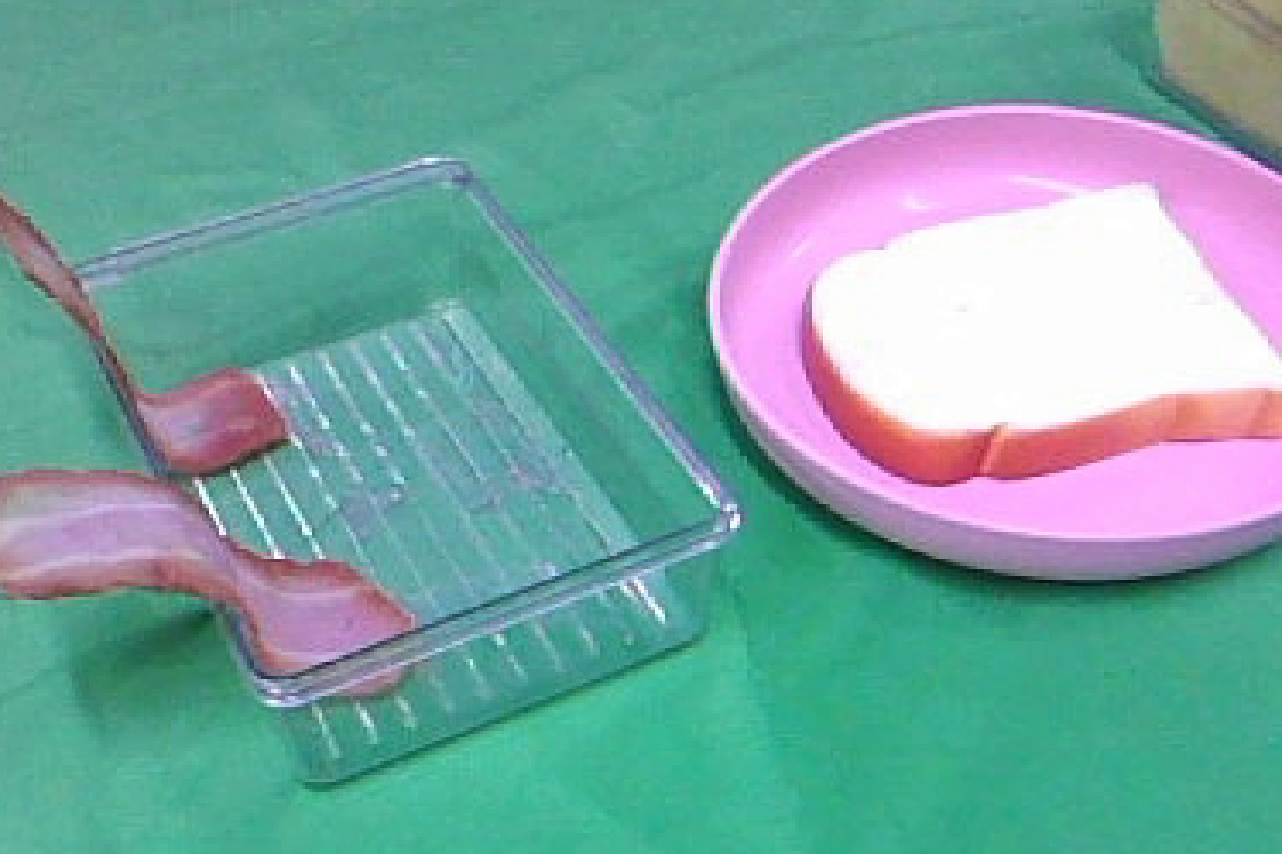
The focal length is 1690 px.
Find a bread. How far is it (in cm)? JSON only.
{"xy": [1047, 337], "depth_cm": 51.3}
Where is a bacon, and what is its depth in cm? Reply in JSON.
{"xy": [49, 529], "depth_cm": 40.5}
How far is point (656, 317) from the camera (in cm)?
56.7
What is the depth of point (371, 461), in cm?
52.2
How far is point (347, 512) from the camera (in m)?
0.506
